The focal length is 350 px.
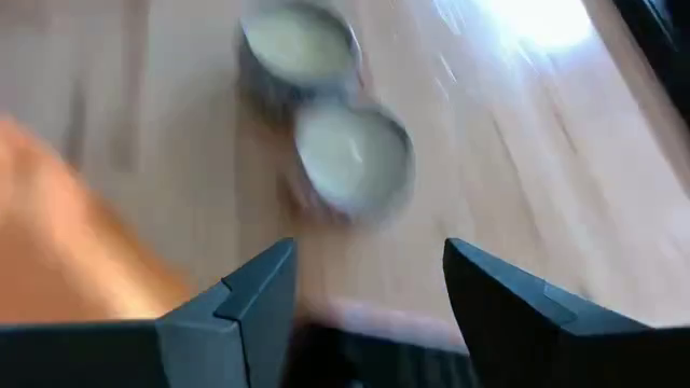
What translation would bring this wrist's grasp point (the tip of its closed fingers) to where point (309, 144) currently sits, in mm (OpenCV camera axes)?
(-26, -39, 36)

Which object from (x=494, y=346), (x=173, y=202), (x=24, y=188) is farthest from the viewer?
(x=173, y=202)

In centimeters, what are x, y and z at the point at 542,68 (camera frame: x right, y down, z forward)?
(16.2, -10.4, 28.2)

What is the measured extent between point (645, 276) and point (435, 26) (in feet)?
0.746

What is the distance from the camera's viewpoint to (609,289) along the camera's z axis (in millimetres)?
216

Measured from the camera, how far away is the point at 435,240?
19.0 cm

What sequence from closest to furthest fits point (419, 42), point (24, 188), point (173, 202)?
point (24, 188) → point (173, 202) → point (419, 42)

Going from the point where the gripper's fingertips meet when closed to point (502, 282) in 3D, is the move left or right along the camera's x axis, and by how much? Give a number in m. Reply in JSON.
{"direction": "right", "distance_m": 0.023}

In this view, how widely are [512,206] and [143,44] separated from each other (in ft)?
0.760

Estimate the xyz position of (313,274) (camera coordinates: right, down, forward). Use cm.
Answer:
(-1.5, 3.8, 16.3)

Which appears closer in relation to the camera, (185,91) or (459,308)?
(459,308)

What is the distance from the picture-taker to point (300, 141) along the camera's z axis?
144 millimetres

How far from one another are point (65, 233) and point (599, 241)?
0.287 meters

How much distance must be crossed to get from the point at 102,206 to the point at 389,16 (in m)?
0.216

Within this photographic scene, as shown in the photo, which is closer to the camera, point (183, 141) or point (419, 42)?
point (183, 141)

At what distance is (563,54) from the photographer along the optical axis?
0.299m

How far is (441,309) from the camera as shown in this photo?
6.91 inches

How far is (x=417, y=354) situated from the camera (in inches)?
6.42

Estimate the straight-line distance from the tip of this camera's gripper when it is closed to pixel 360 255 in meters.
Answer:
0.066

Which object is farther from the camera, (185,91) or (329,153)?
(185,91)

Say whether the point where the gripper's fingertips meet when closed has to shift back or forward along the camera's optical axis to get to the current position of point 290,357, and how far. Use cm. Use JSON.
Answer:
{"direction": "forward", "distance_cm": 3.7}

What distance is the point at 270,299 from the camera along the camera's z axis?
0.077m

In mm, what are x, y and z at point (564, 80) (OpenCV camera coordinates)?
(182, -95, 285)

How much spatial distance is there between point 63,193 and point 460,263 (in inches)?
5.30

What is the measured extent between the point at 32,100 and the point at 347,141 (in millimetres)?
143

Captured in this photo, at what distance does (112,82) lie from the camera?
169 millimetres

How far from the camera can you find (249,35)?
0.165 metres
